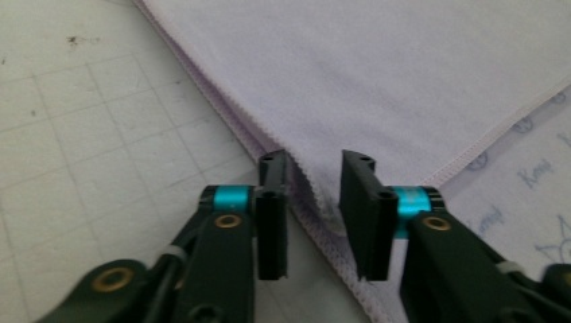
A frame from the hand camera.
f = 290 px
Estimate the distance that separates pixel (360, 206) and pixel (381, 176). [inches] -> Close to 1.6in.
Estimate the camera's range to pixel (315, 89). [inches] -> It's roughly 5.7in from the lens.
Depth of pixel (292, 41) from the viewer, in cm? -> 16.0cm or so.
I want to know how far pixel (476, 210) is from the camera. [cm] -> I'd estimate 13.2cm.
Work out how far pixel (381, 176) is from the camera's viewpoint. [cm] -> Close to 11.6cm.
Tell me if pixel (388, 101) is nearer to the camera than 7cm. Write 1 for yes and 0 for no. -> 0
